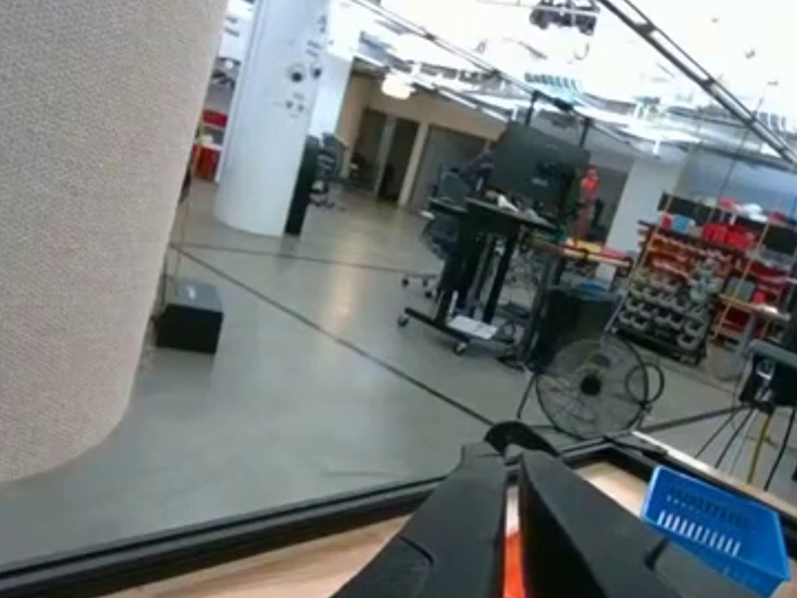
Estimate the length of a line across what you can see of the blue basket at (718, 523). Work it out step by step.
Actual size ~ 12.2 cm
Opposite edges: (647, 492), (787, 562)
Size in the image = sqrt((787 - 647)**2 + (562 - 492)**2) = 157 px
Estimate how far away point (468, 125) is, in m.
4.630
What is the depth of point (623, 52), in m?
4.343
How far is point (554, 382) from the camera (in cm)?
320.9
